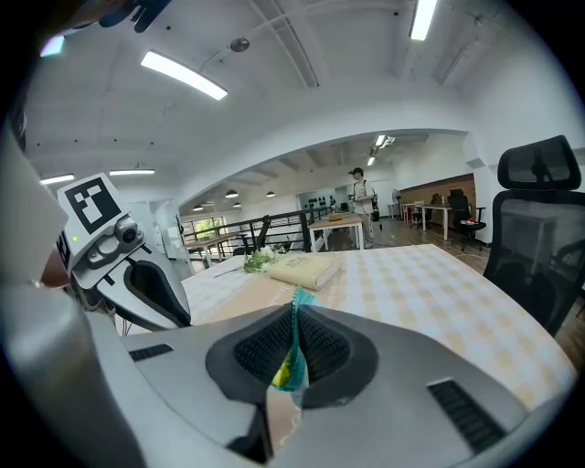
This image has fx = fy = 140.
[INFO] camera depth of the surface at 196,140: 2.96 m
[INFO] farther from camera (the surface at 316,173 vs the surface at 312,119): the surface at 316,173
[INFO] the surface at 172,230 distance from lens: 4.21 m
